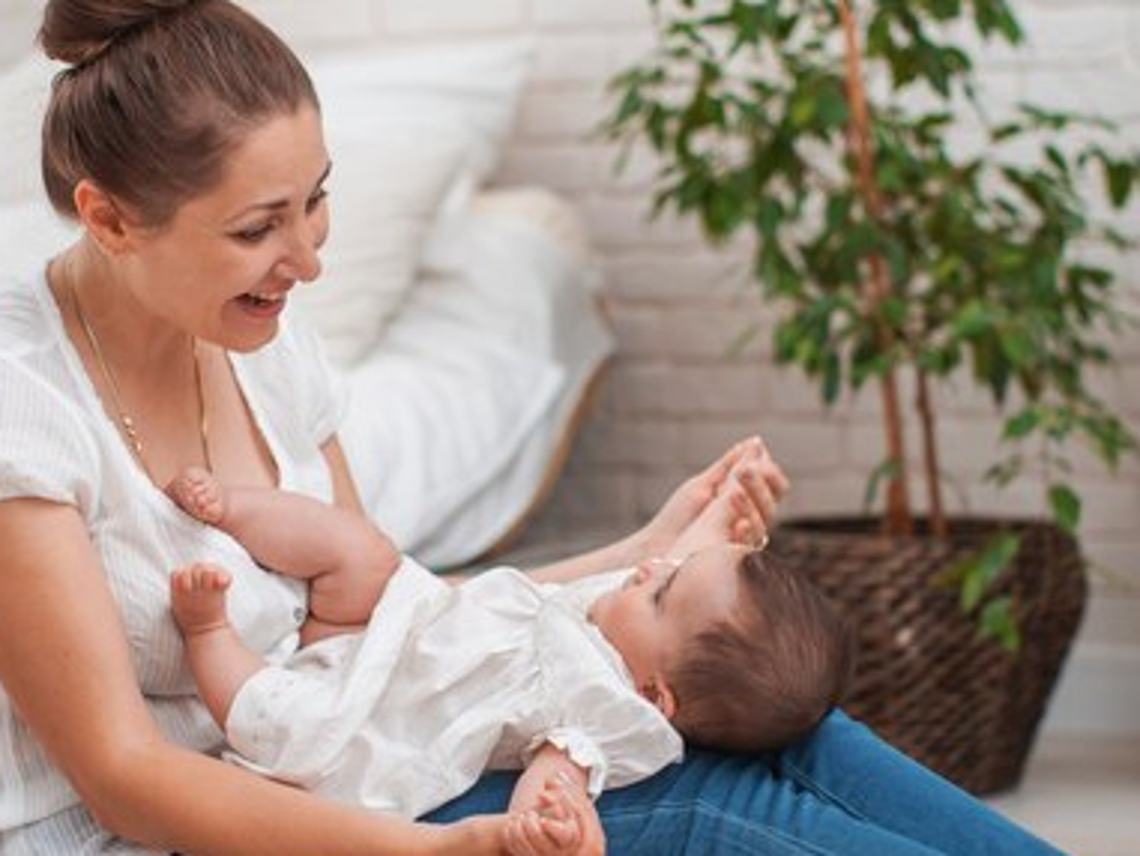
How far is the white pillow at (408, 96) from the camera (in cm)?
315.6
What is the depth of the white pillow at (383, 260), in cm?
292.0
